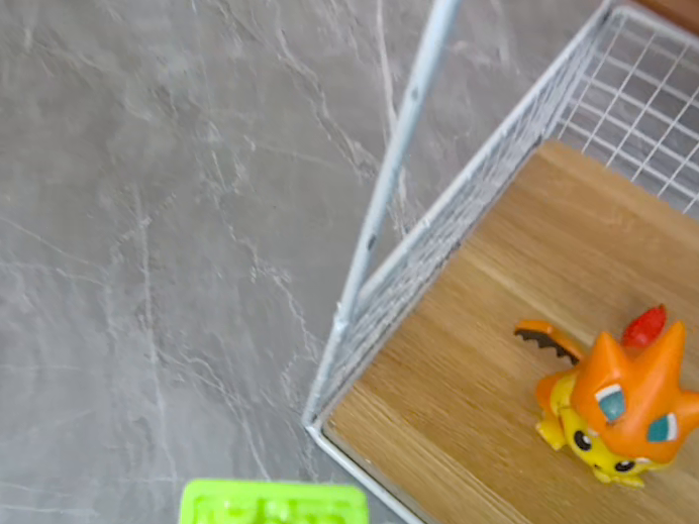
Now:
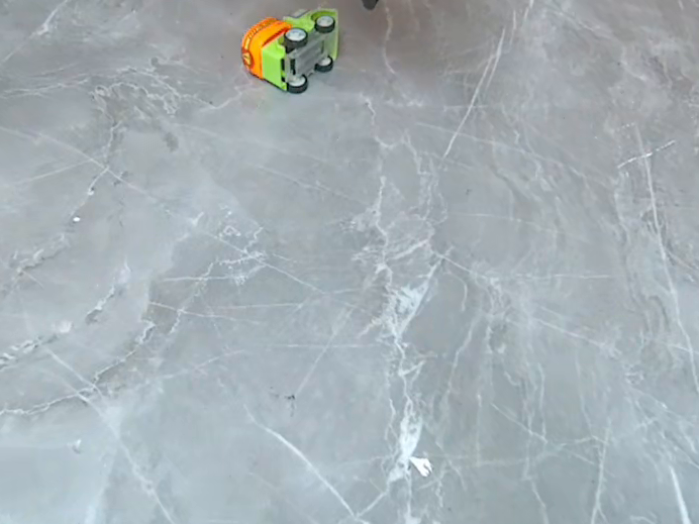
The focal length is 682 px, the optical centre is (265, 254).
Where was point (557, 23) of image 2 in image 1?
[55, 66]
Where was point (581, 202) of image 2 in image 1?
[65, 315]
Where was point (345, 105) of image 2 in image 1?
out of view
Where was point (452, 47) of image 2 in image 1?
out of view
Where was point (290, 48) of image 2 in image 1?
out of view
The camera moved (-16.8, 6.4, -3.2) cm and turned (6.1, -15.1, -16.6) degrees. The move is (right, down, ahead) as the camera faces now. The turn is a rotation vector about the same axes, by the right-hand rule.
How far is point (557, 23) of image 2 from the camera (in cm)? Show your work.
Same point in image 1: (55, 66)
Lens distortion: small, but non-square pixels can throw off triangulation
Depth by eye ≈ 41.9 cm
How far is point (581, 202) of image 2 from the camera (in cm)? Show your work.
Same point in image 1: (65, 315)
Lens distortion: small
Corrected for the turn = (65, 315) rotated by (-6.1, 15.1, 16.6) degrees = (228, 352)
Shift in x = 228 − 581 = -353 px
Pixels from centre = 228 − 265 = -37 px
Depth = (focal length × move right − pixels from centre × move ahead) ÷ shift = (682 × (-16.8) − (-37) × (-3.2)) ÷ (-353) = (-11457.6 − 118.4) ÷ (-353) = -11576 ÷ (-353) = 32.8 cm
